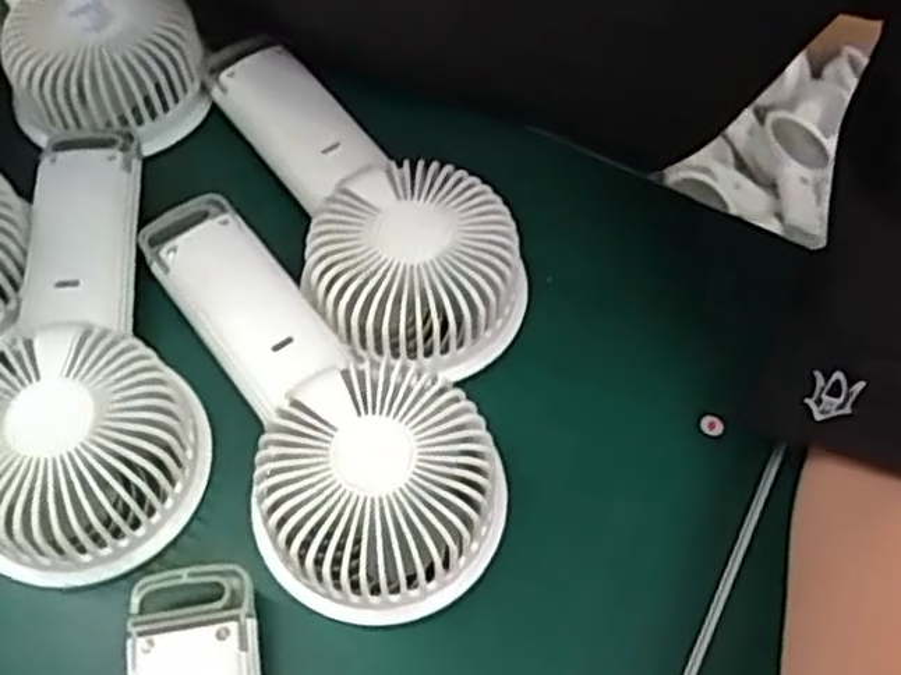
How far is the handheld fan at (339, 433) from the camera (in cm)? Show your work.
Edges: (218, 194), (386, 625)
Physical span ≈ 16.9 cm
Apparent span = √((386 - 218)² + (625 - 194)²) = 463 px
Focal length ≈ 950 px
Depth = focal length · physical span / apparent span = 950 · 16.9 / 463 = 34.7 cm
